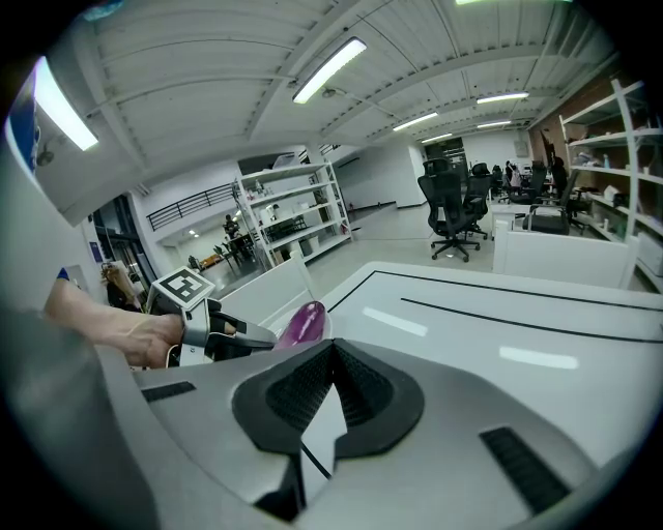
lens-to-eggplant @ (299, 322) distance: 0.22 meters
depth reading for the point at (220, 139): 1.96 meters
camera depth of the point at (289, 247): 2.77 meters
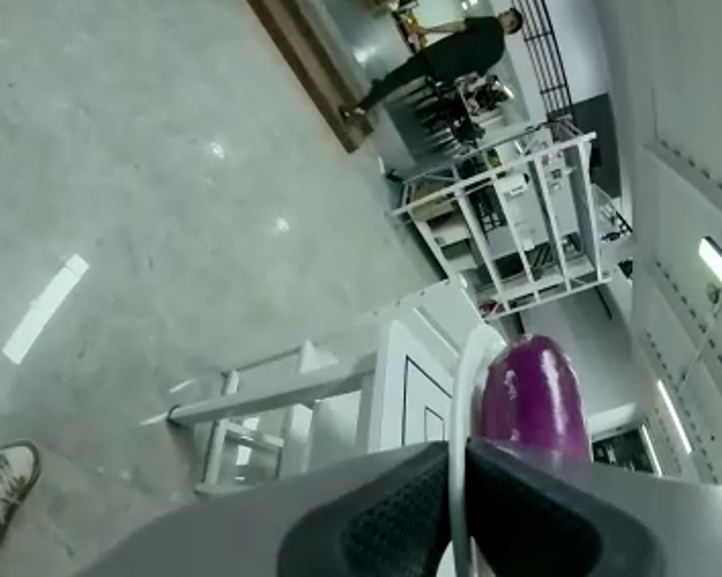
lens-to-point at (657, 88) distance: 1.77 meters
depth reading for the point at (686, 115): 1.52 meters
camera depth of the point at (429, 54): 2.08 meters
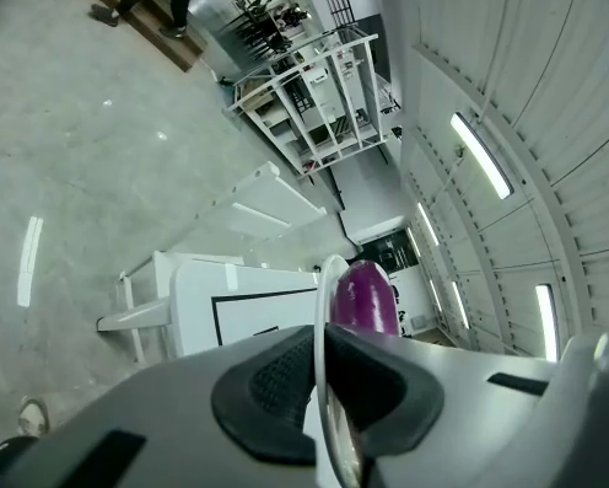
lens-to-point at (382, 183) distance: 4.62 meters
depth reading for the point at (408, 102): 2.87 meters
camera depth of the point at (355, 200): 4.83 meters
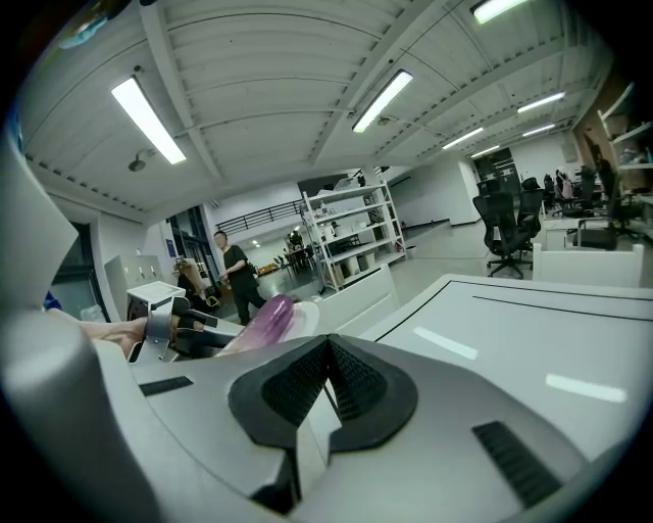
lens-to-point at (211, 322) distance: 0.16 meters
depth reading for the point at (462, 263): 2.02 meters
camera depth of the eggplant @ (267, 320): 0.17 meters
